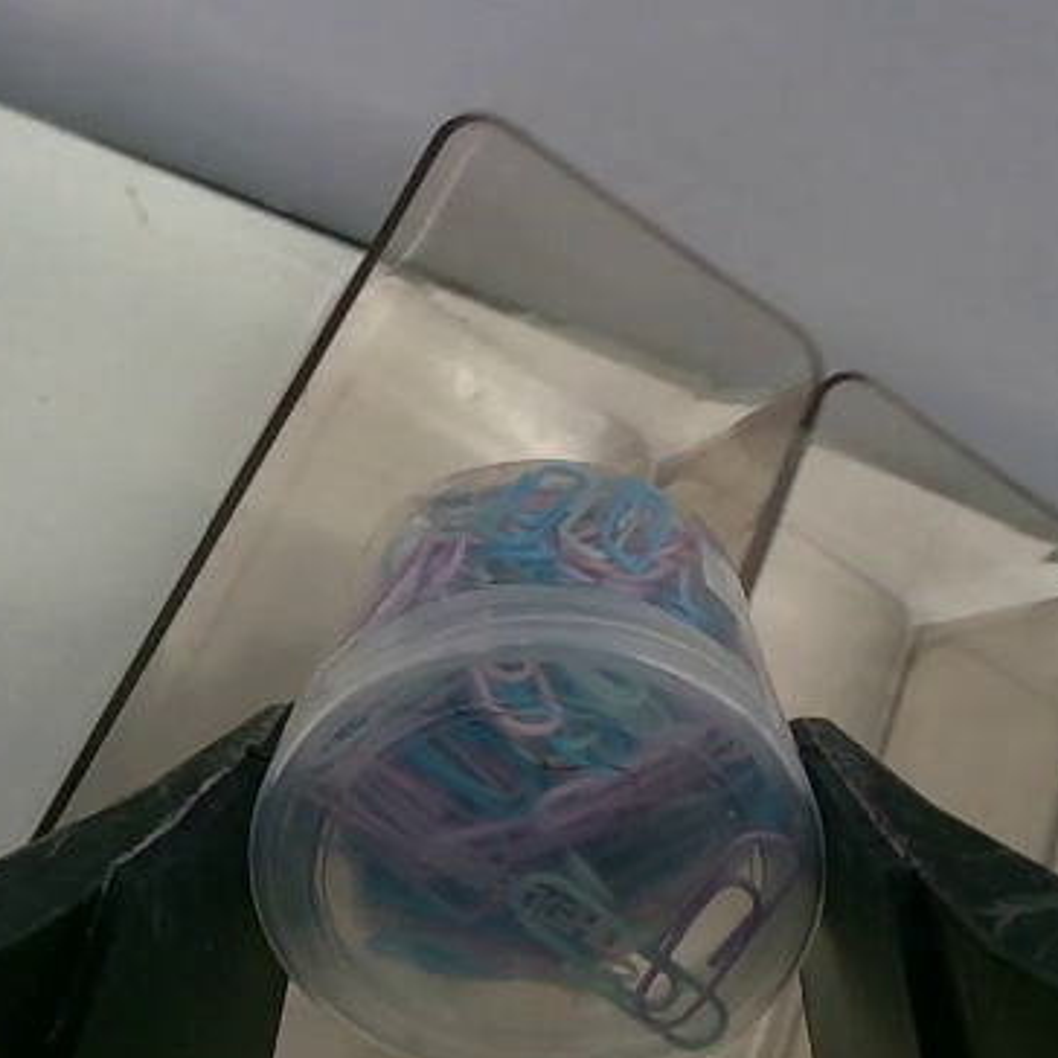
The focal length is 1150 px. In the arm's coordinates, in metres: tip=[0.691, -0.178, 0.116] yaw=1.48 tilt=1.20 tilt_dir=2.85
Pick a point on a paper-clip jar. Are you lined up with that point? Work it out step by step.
Paper-clip jar: pixel (539, 832)
Going straight down, the gripper lands at: (550, 741)
Gap right in the picture ≈ -0.014 m
Gap up in the picture ≈ -0.013 m
Picture right, in the arm's axes = (cos(yaw), sin(yaw)) = (cos(1.48), sin(1.48)) = (0.091, 0.996)
Picture up, in the arm's axes = (-sin(yaw), cos(yaw)) = (-0.996, 0.091)
Move = gap right × picture right + gap up × picture up = -0.014 × (0.091, 0.996) + (-0.013) × (-0.996, 0.091) = (0.012, -0.015) m
New position = tip + move = (0.691, -0.178) + (0.012, -0.015) = (0.703, -0.193) m
Distance to move = √(0.012² + (-0.015)²) = 0.019 m
Lined up (within 0.02 m)? 0.019 < 0.02, so yes
